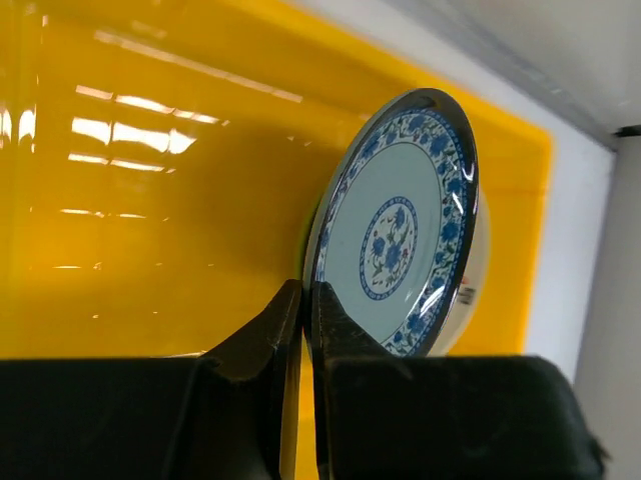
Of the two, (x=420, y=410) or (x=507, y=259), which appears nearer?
(x=420, y=410)

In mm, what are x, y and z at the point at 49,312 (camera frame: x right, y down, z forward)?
(-120, 29, 170)

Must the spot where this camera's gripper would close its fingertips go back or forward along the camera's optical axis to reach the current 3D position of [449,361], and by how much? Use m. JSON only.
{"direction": "back", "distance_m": 0.116}

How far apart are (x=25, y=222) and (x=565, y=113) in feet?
1.754

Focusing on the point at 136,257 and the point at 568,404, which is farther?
the point at 136,257

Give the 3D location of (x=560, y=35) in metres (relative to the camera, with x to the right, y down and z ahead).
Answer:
(0.216, -0.192, 0.354)

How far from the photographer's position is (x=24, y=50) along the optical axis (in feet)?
0.494

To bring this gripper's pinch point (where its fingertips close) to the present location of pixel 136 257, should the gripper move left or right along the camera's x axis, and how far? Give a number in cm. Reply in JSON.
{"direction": "left", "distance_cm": 8.5}

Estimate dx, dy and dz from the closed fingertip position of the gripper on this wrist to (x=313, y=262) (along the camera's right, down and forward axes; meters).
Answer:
(0.003, -0.011, -0.022)

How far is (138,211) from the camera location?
0.615ft

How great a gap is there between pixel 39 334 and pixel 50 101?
0.100 m

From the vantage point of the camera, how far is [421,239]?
20.4 cm

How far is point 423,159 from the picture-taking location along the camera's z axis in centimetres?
18.7

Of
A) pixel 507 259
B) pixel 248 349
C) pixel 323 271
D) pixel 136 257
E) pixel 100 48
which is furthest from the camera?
pixel 507 259

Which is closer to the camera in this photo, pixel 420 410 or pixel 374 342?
pixel 420 410

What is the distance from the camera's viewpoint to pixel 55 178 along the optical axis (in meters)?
0.165

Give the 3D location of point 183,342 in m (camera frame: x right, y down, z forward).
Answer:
(-0.075, 0.052, 0.211)

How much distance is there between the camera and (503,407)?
0.031 m

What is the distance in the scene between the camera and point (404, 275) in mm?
200

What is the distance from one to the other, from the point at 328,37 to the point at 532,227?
0.244m

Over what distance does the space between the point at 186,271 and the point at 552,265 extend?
1.541 feet

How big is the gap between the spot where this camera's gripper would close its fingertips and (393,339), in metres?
0.071

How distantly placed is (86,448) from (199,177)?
0.187 metres

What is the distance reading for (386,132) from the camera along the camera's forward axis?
0.526 feet

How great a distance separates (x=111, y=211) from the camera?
180 millimetres

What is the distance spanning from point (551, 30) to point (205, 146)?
1.098 ft

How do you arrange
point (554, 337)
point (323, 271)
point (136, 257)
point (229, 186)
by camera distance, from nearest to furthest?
point (323, 271) → point (136, 257) → point (229, 186) → point (554, 337)
